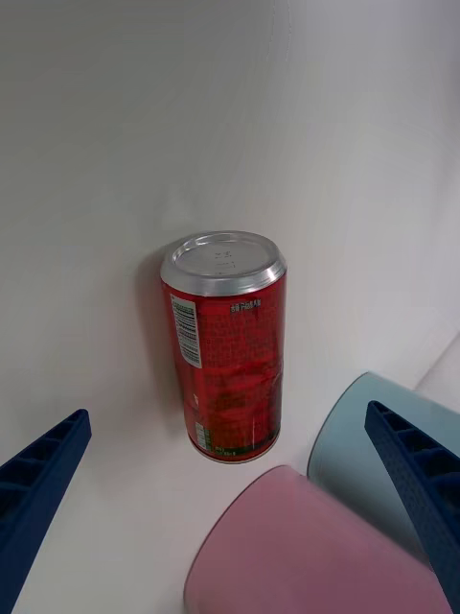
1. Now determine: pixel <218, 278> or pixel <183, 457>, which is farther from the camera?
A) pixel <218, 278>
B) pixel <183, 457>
B
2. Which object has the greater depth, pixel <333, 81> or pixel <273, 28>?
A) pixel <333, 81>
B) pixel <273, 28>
A
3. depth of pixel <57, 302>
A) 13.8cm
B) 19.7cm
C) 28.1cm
A
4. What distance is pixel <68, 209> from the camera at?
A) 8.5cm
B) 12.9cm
B
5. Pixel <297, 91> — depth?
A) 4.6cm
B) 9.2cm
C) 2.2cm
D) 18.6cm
D
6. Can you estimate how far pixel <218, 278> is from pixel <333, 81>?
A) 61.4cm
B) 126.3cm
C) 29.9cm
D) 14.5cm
D
